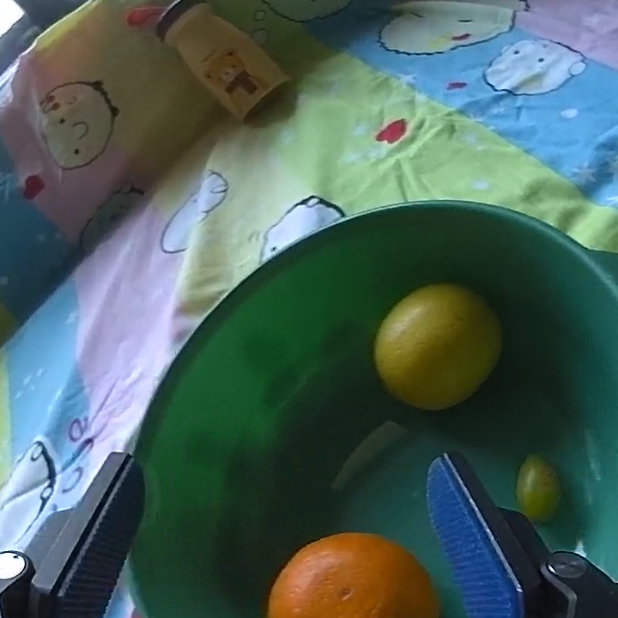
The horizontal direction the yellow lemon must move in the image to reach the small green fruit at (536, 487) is right.
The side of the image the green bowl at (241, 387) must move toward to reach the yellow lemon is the right.
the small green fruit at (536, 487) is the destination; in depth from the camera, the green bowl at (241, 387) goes closer
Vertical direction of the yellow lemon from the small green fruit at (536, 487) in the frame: up
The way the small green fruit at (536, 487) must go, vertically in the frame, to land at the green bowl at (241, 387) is up.
